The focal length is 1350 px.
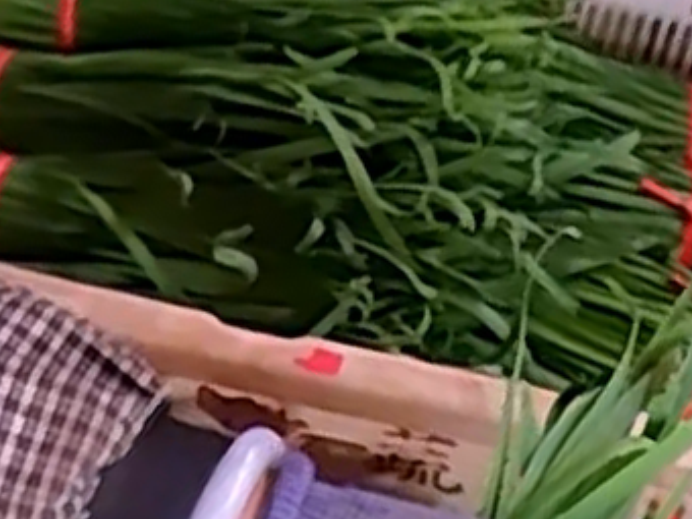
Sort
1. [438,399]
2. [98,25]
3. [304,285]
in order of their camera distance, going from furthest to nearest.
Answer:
[98,25], [304,285], [438,399]

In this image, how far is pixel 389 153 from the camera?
0.74 metres

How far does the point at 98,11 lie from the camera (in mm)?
859

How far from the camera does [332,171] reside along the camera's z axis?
2.382 feet

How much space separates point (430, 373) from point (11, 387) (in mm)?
209

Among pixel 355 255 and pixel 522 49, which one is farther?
pixel 522 49

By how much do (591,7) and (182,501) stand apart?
1.397 feet

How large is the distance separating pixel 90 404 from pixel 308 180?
0.34 metres

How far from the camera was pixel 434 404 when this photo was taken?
0.56 m

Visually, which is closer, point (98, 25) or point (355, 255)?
point (355, 255)

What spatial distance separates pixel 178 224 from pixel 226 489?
32.3cm

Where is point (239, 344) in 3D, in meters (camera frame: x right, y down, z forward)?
(-0.045, 0.036, 0.569)

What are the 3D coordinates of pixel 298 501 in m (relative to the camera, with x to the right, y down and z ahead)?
(-0.015, 0.075, 0.416)

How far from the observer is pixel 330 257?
69.9cm

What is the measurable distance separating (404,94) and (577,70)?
16.5 centimetres

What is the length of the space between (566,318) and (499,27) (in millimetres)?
185

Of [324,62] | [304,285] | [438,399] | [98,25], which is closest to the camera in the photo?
[438,399]

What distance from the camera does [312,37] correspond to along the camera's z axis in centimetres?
80.0

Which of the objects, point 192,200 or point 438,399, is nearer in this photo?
point 438,399

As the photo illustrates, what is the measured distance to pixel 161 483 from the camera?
76.9 cm

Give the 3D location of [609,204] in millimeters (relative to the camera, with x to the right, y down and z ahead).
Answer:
(158, -33, 806)

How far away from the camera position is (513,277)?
71.2 centimetres

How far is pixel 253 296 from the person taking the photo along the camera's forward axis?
693 mm
